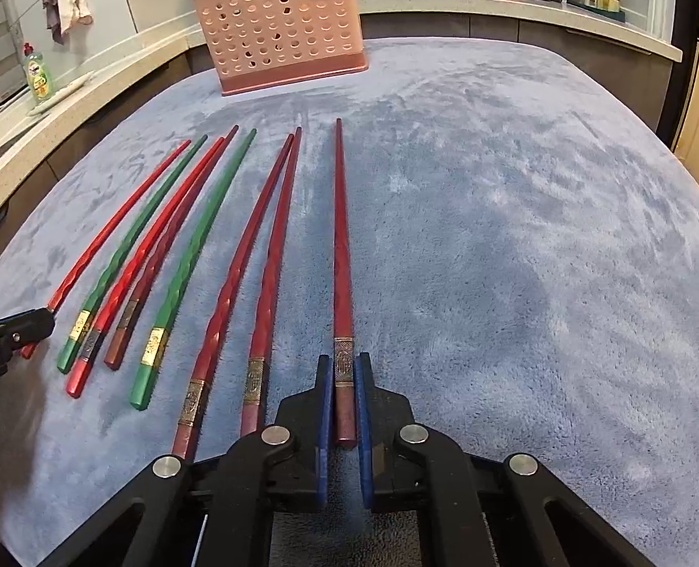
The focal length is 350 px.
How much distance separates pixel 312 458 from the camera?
6.9 cm

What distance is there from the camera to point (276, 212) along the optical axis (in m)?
0.19

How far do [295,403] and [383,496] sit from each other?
1.46 inches

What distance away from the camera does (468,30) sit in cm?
60.9

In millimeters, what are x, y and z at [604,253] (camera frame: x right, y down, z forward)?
(126, -14, 140)

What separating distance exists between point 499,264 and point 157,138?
364mm

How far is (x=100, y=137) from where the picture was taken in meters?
0.47

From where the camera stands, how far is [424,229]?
0.17 m

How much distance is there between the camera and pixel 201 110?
13.85 inches

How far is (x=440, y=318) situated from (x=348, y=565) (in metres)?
0.10

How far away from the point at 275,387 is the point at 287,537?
5.7cm

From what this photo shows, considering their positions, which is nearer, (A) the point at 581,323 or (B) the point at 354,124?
(A) the point at 581,323

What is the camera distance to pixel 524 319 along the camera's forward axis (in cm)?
12.7

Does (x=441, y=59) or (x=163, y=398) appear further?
(x=441, y=59)

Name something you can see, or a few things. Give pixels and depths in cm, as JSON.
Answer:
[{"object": "pink holder", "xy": [286, 29], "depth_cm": 30.8}, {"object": "outermost dark red chopstick", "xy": [341, 238], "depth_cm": 16.9}]

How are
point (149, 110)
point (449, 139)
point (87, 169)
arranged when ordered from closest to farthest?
point (449, 139)
point (87, 169)
point (149, 110)

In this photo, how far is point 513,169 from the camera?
19.0 cm

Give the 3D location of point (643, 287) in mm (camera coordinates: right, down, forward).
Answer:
(140, 2, 124)
